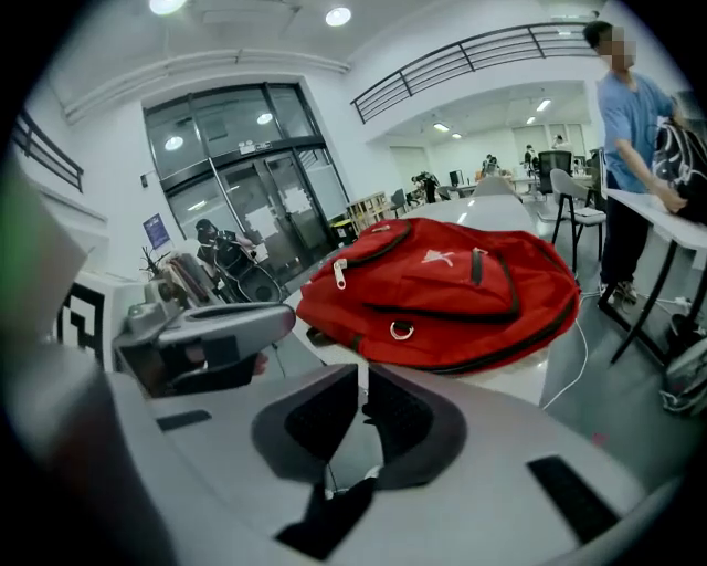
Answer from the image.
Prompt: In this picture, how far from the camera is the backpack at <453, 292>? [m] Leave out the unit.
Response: 0.198

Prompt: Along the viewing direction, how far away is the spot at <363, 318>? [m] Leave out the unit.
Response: 0.248

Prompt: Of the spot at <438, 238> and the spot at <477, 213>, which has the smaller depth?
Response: spot at <438, 238>

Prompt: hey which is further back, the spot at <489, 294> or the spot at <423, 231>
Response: spot at <423, 231>

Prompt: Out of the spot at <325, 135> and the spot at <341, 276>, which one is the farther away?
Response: spot at <325, 135>

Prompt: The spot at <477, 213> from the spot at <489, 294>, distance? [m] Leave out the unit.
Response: 0.608

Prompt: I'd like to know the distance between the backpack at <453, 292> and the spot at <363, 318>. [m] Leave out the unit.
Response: 0.131

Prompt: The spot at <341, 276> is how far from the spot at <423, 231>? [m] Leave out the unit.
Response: 0.199

